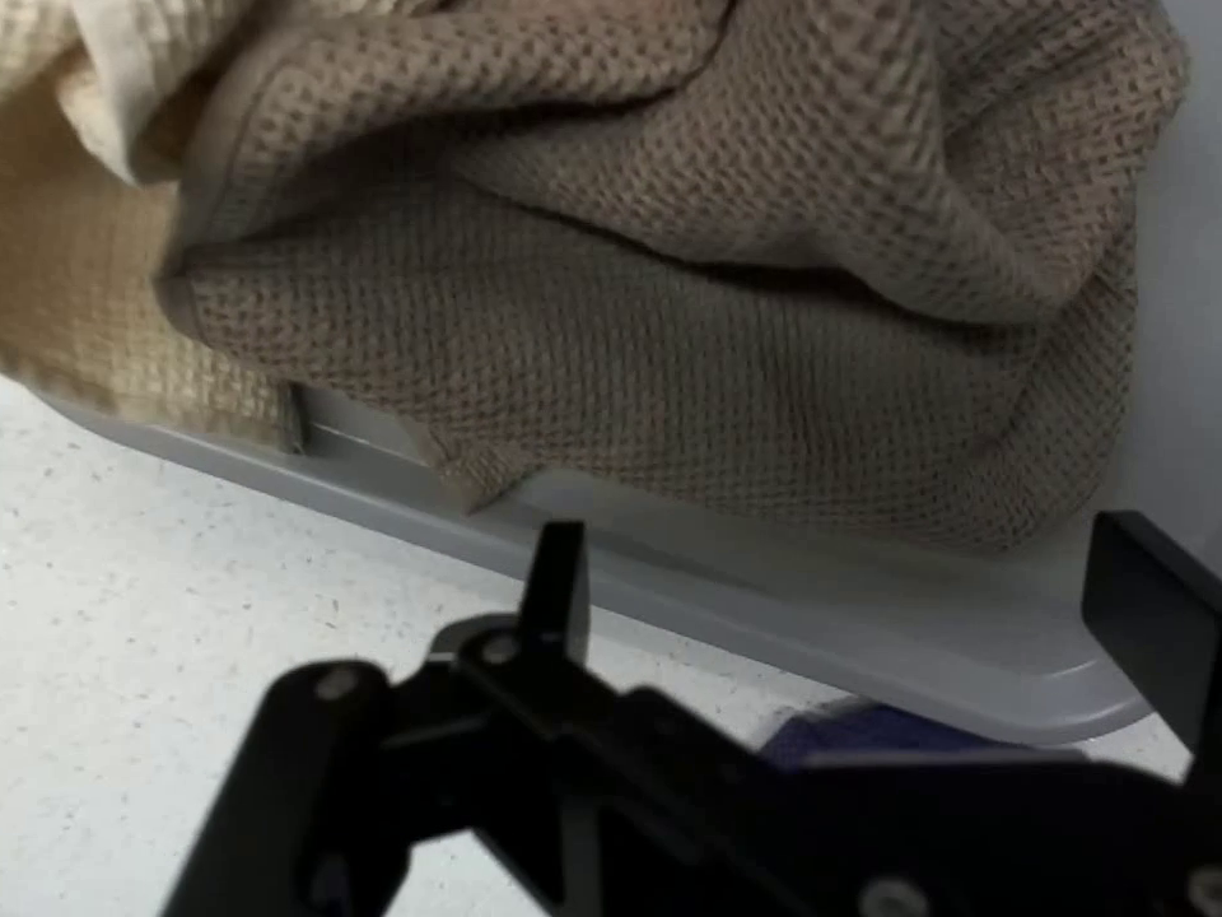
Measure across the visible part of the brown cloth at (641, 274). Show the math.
Actual span ≈ 24.3 cm
Opposite edges: (164, 274), (1132, 274)
Span in the image = 1132 - 164 = 968 px
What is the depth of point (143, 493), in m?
0.300
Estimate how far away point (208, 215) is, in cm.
19.0
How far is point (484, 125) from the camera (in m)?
0.207
